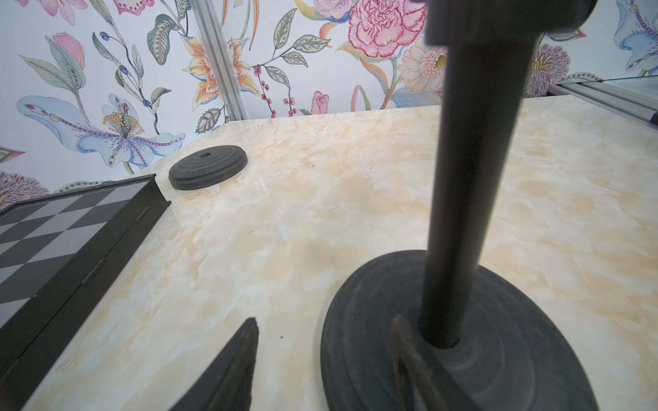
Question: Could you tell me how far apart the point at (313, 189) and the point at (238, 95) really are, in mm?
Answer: Estimated: 503 millimetres.

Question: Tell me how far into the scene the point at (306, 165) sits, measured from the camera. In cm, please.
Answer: About 32.3 centimetres.

